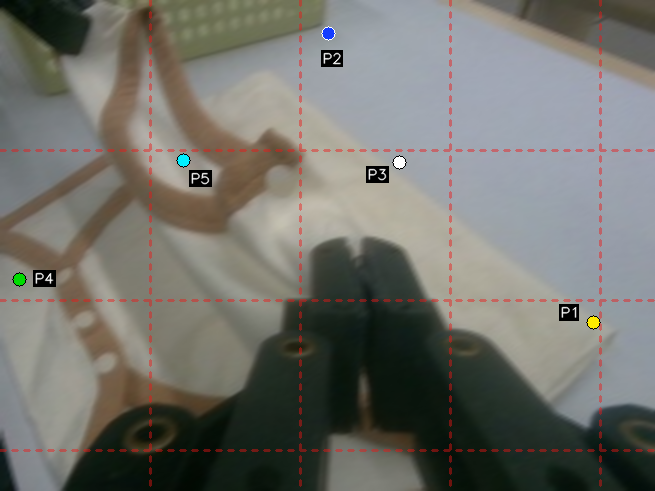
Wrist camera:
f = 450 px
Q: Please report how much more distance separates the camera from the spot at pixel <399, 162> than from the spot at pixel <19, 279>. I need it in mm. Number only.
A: 87
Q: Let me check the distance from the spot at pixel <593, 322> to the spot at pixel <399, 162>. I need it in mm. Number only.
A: 145
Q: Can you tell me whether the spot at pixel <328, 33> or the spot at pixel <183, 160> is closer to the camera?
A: spot at pixel <183, 160>
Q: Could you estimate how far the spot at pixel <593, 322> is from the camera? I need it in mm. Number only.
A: 215
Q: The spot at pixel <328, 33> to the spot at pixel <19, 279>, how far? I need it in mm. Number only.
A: 348
